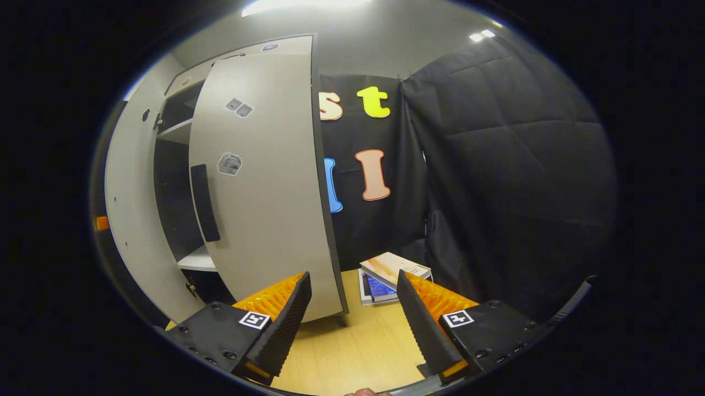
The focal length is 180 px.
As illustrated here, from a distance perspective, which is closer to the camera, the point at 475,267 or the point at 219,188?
the point at 219,188

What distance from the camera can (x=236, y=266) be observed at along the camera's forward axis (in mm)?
264

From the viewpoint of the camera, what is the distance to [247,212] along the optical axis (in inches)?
10.43

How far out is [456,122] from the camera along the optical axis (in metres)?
0.615

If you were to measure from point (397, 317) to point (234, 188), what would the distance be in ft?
2.072

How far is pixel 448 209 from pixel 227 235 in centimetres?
96.6

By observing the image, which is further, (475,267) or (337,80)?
(337,80)

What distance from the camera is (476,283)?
0.654 m

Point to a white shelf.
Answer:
[197, 259]

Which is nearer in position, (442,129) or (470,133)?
(470,133)

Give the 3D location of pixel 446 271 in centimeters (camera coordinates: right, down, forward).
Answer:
(55.4, 46.6, 84.3)

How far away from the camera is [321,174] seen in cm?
32.1

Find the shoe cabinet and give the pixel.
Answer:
[165,165]

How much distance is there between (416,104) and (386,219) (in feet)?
2.663

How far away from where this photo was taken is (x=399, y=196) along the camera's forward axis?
39.08 inches

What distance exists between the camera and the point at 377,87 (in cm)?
90.7

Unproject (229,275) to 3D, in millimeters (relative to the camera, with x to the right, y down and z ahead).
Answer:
(-250, 170, 259)

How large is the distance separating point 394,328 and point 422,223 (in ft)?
2.364

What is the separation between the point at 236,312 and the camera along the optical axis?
0.197 feet
